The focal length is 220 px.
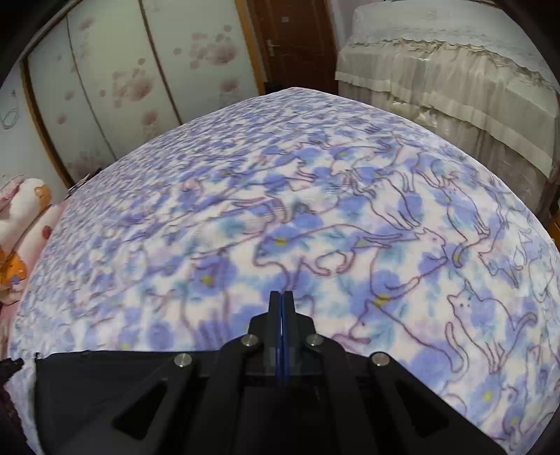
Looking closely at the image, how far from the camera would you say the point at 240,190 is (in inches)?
13.76

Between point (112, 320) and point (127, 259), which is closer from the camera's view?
point (112, 320)

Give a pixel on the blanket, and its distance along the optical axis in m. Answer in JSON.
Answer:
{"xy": [315, 210], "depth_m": 0.279}

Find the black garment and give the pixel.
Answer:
(105,385)

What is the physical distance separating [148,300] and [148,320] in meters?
0.028

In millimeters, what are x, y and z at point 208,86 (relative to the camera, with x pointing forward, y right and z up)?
(1318, -577, 1230)

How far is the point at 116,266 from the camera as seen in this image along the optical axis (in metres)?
0.295

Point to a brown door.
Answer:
(298,42)

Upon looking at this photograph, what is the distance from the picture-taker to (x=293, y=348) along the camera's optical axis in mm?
76

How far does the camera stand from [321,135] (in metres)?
0.434

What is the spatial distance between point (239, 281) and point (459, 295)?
0.238 meters

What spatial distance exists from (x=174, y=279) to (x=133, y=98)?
1.833 meters

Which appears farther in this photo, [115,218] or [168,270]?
[115,218]

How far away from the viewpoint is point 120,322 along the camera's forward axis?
0.216 meters

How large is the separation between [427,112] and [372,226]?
0.880m

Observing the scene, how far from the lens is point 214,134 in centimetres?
65.1

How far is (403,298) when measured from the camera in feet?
0.583

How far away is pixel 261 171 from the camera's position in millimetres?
379

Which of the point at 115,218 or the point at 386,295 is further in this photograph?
the point at 115,218

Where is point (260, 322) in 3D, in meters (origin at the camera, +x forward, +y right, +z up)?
(0.095, -0.010, -0.038)
